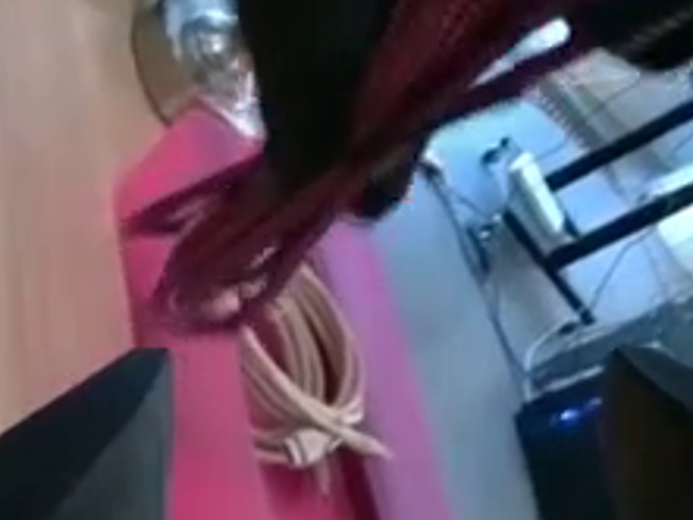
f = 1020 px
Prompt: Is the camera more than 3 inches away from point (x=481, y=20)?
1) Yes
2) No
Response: 1

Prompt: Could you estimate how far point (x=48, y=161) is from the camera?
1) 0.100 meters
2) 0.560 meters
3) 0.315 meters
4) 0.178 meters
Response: 2

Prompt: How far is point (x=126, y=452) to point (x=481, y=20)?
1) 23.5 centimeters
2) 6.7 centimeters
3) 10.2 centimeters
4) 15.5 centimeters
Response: 3

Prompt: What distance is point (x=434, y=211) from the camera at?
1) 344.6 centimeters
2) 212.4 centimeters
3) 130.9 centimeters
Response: 1

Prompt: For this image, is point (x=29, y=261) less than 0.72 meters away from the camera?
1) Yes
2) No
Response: 1

